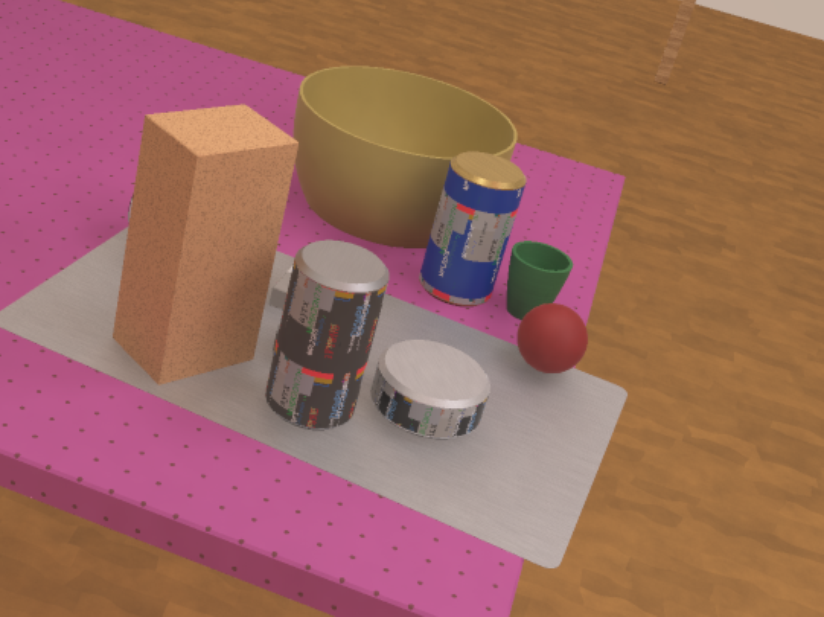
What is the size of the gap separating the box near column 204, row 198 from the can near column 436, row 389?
around 9.1cm
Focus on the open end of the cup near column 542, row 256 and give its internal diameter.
around 4.7cm
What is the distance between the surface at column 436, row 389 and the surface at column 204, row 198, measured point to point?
around 21.9cm
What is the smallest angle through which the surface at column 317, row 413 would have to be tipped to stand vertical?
around 0°
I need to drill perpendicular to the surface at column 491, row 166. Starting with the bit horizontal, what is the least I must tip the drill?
around 90°
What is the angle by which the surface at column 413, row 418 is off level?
around 90°
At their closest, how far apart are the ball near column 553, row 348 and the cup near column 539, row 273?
around 3.5cm
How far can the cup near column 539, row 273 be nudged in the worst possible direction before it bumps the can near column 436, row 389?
around 13.4cm
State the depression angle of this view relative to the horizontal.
around 29°
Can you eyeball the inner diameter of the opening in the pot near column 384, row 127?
around 20.5cm
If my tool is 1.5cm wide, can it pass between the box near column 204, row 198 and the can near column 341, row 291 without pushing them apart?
yes
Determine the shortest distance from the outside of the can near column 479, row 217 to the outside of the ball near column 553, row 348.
around 6.2cm
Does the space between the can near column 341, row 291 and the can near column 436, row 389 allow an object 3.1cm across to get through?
no
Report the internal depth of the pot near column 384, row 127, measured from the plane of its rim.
around 10.0cm
